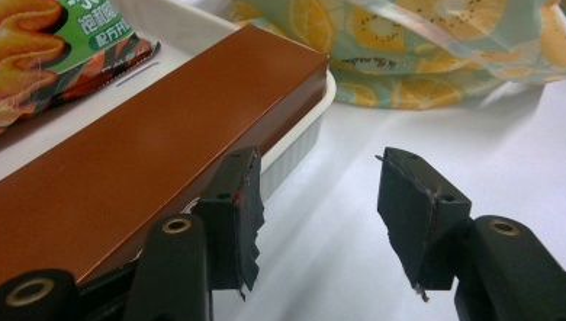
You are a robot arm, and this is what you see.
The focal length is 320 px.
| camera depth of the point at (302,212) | 0.162 meters |
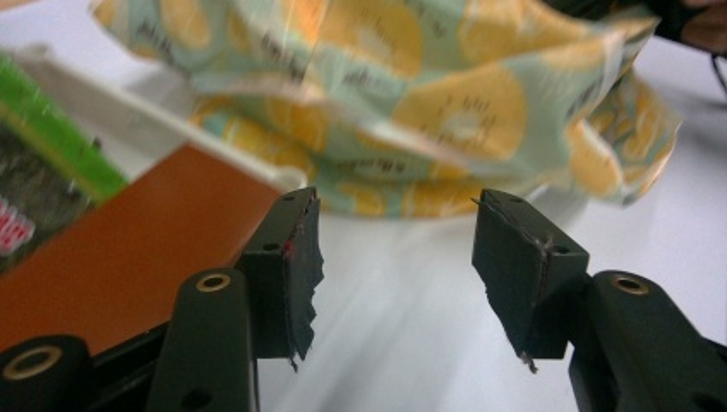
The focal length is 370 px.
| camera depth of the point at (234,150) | 0.165 meters |
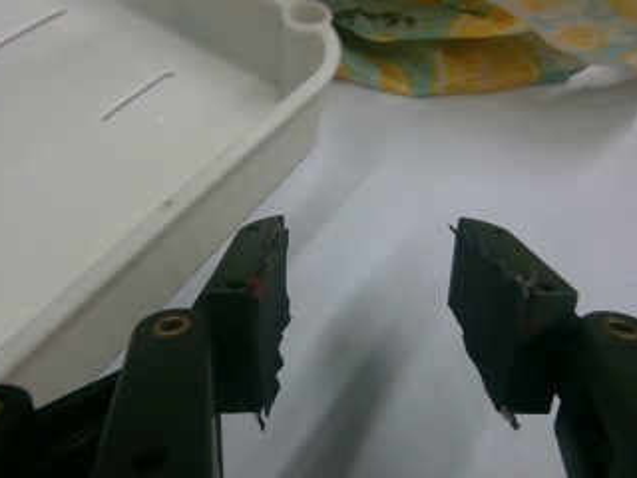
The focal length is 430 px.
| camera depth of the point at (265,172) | 0.139 meters |
